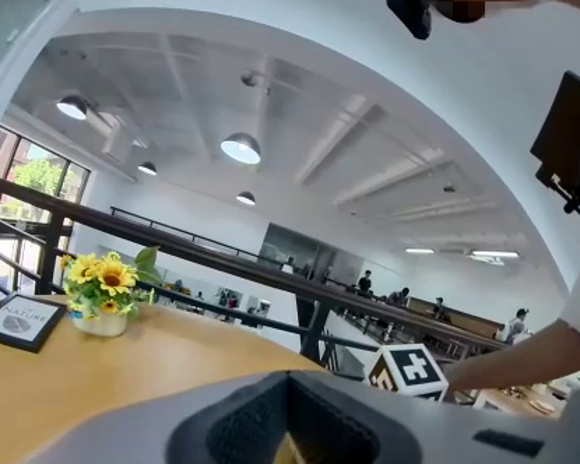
Between point x=291, y=101 and point x=294, y=359, the one that comes first in depth is point x=294, y=359.
Weighing point x=221, y=157 against point x=214, y=344 for camera distance, the nearer is point x=214, y=344.
The distance between the lens and point x=213, y=187 is 5.74 metres.
The distance between the camera and point x=466, y=246 comes out to 4.38 metres.
